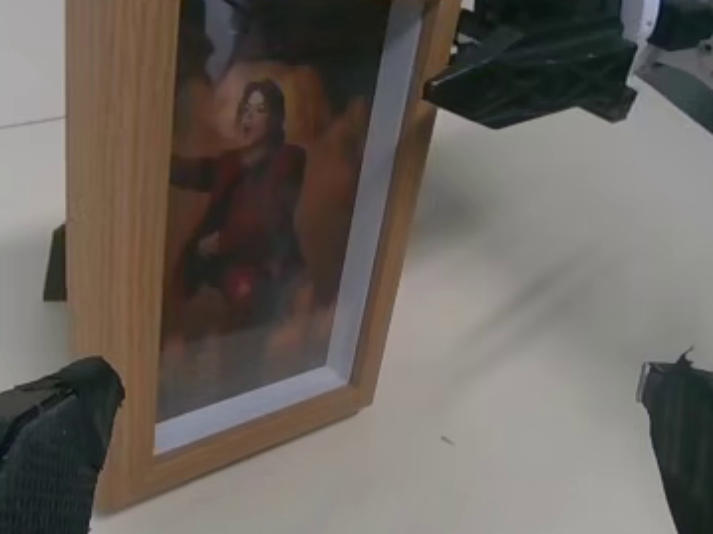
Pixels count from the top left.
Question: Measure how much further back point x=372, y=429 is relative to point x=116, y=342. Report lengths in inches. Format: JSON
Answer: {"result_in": 3.4}

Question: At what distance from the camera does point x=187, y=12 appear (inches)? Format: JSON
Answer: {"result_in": 6.9}

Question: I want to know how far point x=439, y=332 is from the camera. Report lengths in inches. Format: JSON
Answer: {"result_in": 13.7}

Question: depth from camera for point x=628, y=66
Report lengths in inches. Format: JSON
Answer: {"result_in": 10.8}

